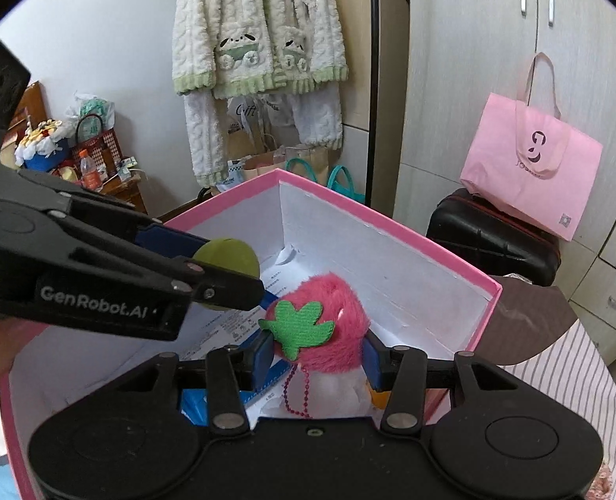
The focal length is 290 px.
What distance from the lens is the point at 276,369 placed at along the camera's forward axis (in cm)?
20.7

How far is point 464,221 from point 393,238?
53.4 centimetres

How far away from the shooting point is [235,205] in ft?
0.77

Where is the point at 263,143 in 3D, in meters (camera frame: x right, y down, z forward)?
(-0.224, -0.541, 1.401)

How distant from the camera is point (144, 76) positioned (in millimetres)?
988

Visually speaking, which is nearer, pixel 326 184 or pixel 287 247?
pixel 287 247

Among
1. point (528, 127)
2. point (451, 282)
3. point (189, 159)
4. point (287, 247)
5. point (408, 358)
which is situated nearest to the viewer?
point (408, 358)

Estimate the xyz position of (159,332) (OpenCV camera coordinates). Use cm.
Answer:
(-4.8, 2.6, 8.2)

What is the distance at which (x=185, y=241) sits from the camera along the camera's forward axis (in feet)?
0.55

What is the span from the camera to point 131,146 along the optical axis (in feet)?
3.69

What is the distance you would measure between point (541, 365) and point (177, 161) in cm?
155.0

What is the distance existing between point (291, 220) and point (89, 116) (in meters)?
1.15

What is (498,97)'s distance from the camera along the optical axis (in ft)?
1.71

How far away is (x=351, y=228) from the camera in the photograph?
215 millimetres

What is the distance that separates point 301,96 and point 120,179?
2.397 ft

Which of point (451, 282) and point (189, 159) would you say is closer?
point (451, 282)

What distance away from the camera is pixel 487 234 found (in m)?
0.58

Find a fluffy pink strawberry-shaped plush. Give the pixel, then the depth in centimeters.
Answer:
(326, 327), 12.6 centimeters
